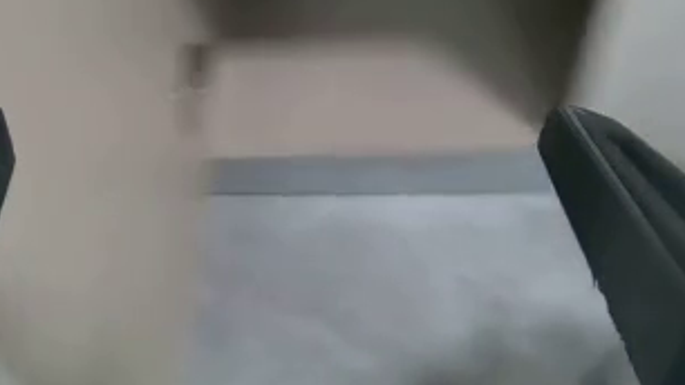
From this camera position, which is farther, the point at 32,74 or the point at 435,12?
the point at 435,12

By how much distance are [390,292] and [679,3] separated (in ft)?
1.332

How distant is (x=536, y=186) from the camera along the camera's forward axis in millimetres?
878

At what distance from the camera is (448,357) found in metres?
0.804

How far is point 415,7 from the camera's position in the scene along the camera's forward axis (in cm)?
91.8

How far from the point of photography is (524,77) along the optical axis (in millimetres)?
859

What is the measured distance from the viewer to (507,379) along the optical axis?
0.793 metres

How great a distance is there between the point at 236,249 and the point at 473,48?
0.371 m

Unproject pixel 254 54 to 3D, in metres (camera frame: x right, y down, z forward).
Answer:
(-0.111, -0.169, 0.874)

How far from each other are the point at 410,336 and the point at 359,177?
0.612 feet

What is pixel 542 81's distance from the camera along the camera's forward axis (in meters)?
0.854

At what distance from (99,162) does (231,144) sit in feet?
1.078

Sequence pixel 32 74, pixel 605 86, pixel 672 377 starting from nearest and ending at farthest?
pixel 672 377 < pixel 32 74 < pixel 605 86

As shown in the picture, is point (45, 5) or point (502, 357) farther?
point (502, 357)

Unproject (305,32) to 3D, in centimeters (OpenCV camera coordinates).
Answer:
(-4.9, -19.9, 89.4)

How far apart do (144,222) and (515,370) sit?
0.436m

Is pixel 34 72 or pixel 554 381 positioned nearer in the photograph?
pixel 34 72

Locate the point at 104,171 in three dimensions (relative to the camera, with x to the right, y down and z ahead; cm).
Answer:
(-16.5, -1.5, 48.0)

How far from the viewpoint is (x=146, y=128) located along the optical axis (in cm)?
57.6

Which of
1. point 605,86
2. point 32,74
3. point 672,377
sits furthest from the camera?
point 605,86

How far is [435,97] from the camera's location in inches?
33.05

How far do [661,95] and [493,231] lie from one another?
0.790 ft

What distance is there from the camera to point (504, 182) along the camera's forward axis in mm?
881
